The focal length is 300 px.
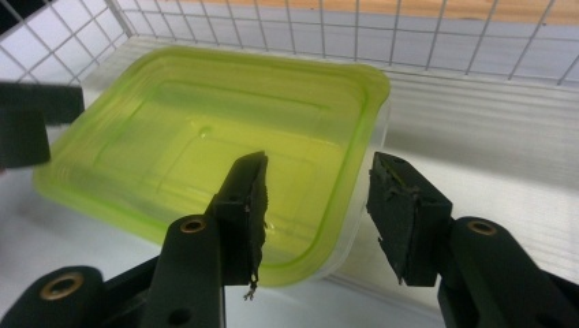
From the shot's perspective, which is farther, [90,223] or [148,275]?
[90,223]

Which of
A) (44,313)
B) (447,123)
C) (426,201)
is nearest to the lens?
(44,313)

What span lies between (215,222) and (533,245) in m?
0.15

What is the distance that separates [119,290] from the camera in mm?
63

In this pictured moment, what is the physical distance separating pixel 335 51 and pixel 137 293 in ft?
0.75

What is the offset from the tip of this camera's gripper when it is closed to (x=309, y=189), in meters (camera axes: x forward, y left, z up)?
(0.055, -0.003, -0.008)

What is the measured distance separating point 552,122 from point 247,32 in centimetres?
24.2

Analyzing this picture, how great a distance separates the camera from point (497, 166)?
161 millimetres

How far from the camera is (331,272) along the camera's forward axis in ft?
0.49

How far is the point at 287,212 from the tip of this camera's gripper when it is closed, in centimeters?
5.6

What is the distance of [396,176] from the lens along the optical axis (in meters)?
0.09

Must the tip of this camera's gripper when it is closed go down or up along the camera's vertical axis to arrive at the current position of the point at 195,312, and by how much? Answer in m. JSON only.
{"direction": "down", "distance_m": 0.018}

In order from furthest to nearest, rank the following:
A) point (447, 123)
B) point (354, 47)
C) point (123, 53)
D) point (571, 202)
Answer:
point (123, 53) > point (354, 47) > point (447, 123) > point (571, 202)

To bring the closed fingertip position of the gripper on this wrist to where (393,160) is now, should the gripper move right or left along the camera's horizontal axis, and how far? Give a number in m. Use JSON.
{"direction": "right", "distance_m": 0.025}

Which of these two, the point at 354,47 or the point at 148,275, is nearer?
the point at 148,275

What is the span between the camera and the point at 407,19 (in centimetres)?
25.8

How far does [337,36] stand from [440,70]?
9.1cm

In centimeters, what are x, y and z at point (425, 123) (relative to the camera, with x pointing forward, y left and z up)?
(18.5, -8.5, 2.5)

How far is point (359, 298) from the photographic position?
147 mm

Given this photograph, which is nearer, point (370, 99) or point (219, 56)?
point (370, 99)

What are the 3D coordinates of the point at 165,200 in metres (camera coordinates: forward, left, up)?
(0.173, 0.072, -0.021)

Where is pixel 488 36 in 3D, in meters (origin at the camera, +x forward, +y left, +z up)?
(0.229, -0.155, 0.099)

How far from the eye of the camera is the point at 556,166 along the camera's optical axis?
15.6 centimetres

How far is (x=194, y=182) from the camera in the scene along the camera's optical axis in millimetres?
178

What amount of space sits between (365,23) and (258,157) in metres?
0.21

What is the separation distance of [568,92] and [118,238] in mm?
296

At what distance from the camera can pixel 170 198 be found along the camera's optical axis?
174 mm
